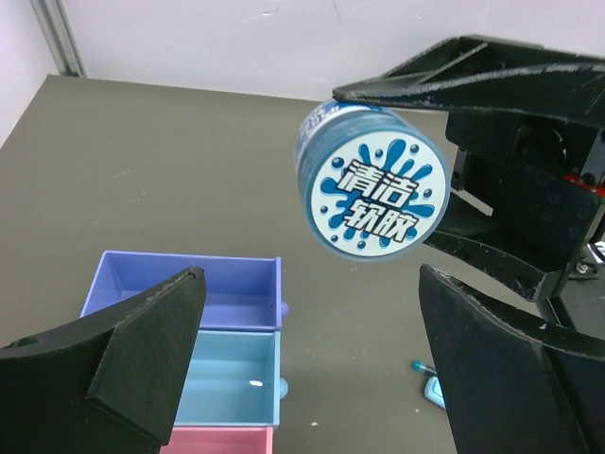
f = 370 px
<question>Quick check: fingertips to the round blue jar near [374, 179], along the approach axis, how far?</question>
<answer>3.3 cm</answer>
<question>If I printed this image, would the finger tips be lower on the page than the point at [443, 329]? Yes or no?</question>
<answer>no</answer>
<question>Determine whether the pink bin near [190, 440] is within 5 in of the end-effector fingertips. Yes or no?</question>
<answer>no</answer>
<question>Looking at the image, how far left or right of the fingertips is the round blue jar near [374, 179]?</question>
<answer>right: 2.7 cm</answer>
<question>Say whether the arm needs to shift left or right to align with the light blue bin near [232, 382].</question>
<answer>left</answer>
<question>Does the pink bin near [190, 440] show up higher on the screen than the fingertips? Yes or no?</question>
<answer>no</answer>
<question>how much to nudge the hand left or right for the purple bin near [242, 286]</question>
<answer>left: 7.2 cm</answer>
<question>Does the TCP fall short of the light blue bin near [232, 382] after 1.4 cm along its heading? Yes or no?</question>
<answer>yes</answer>
